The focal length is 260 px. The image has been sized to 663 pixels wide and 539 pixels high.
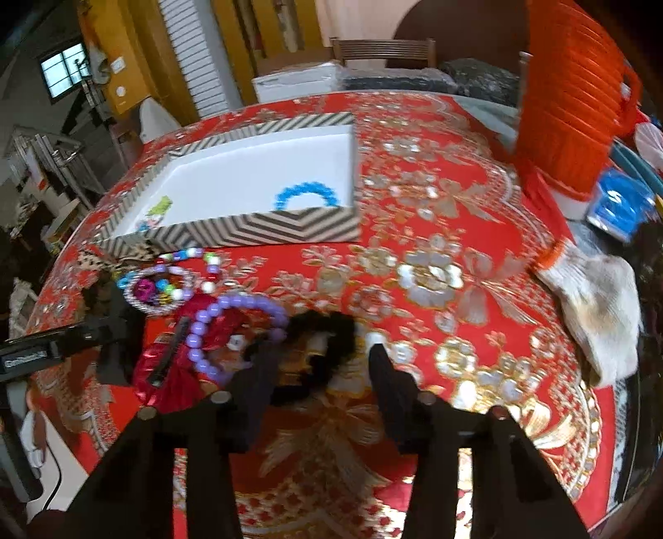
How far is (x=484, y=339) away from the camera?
13.5cm

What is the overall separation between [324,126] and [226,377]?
1.104ft

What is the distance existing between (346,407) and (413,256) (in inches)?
4.59

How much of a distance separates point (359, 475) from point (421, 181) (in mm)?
258

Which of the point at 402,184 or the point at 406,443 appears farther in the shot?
the point at 402,184

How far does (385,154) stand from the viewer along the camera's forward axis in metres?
0.276

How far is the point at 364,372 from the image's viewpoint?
0.140m

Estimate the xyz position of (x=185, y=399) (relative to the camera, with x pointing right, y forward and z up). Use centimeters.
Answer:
(-8.6, 13.4, -7.4)

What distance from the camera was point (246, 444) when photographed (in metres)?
0.063

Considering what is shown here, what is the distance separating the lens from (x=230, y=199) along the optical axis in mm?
265

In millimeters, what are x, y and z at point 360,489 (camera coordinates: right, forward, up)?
(21, 101, -108)

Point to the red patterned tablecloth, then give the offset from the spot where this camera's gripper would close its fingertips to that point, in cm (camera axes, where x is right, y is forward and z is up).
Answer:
(435, 232), offset (9.4, 6.2, 7.9)

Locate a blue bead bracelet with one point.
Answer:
(307, 195)

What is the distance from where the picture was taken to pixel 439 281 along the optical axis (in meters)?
0.165

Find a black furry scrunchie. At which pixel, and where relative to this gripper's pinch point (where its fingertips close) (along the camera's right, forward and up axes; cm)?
(323,327), offset (0.1, 2.7, 1.0)

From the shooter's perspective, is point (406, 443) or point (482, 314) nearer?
point (406, 443)

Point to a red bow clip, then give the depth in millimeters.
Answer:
[174,365], 141 millimeters

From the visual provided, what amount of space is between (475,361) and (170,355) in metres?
0.194

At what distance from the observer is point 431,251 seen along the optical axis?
0.181 m

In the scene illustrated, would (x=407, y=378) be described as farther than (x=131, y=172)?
No

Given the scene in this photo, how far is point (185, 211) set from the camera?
272 mm

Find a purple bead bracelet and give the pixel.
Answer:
(232, 324)
